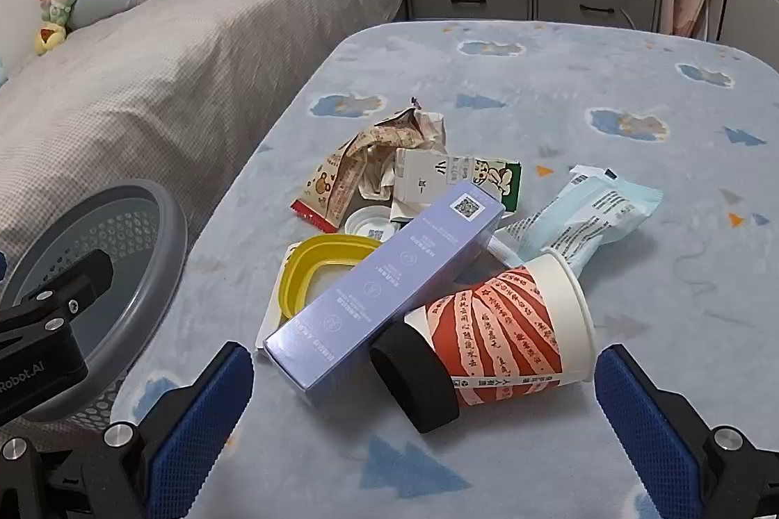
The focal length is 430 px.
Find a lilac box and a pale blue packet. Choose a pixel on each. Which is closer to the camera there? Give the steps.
Lilac box: at (387, 284), depth ≈ 20.5 cm
Pale blue packet: at (592, 215), depth ≈ 24.7 cm
Compare the depths: 20.5 < 24.7
Answer: lilac box
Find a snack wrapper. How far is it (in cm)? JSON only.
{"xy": [355, 166], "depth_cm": 30.8}
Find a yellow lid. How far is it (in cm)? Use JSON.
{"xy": [324, 267], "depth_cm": 28.9}
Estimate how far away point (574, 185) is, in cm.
26.5
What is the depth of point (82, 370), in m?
0.097
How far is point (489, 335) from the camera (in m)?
0.181
